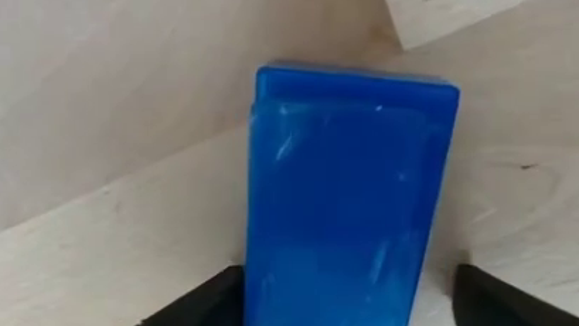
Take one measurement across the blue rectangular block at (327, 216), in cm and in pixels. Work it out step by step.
Actual span ≈ 3.1 cm
Endpoints: (248, 208), (430, 227)
Span in pixels = √((430 − 248)² + (227 − 208)²) = 183 px
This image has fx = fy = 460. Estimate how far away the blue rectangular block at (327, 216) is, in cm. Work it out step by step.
Depth = focal length × actual span ÷ span in pixels = 460 × 3.1 ÷ 183 = 7.8 cm
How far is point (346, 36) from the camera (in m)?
0.082
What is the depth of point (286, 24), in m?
0.082
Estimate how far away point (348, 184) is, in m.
0.076
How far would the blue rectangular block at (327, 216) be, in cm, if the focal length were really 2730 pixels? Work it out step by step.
Depth = focal length × actual span ÷ span in pixels = 2730 × 3.1 ÷ 183 = 46.2 cm
